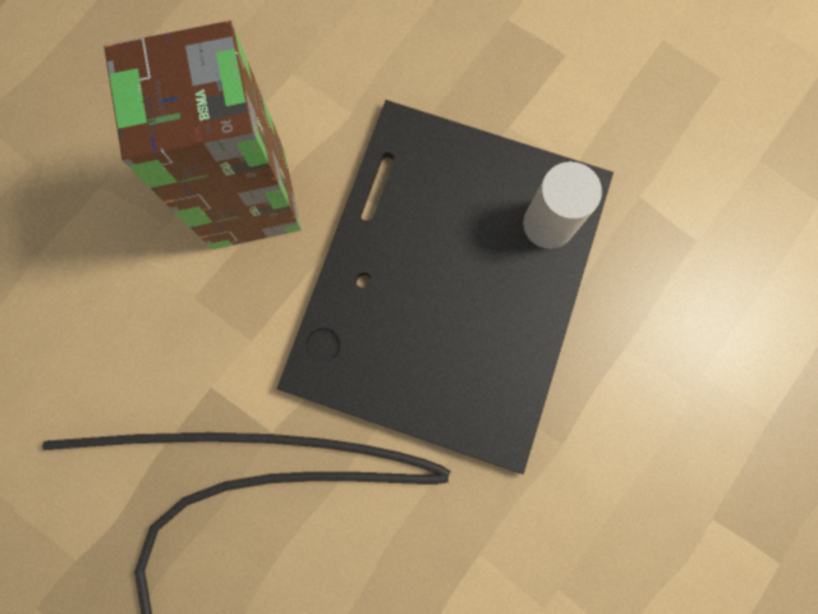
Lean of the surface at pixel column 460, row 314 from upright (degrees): 90°
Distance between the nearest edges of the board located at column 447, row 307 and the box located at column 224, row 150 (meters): 0.021m
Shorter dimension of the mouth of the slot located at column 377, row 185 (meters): 0.008m
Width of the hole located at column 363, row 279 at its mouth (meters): 0.009m
